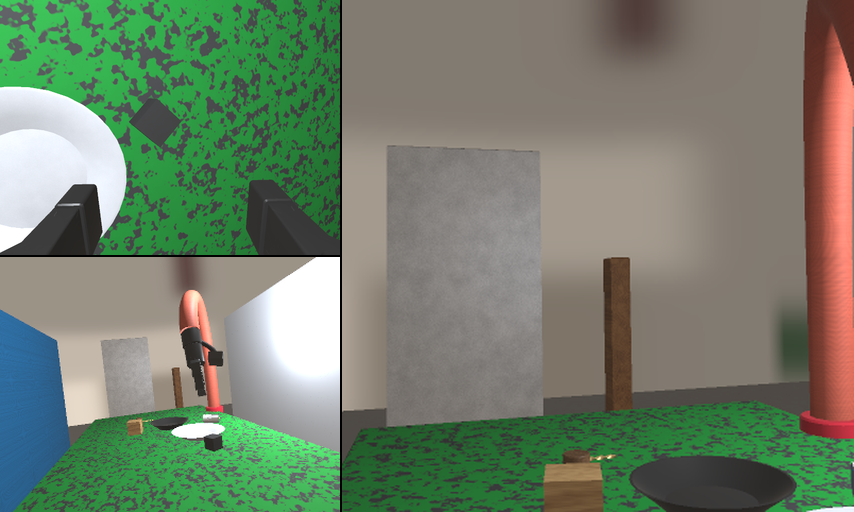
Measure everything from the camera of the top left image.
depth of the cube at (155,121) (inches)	7.9
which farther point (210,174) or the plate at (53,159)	point (210,174)
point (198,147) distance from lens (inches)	10.2
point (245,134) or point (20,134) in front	point (20,134)
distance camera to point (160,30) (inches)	8.8
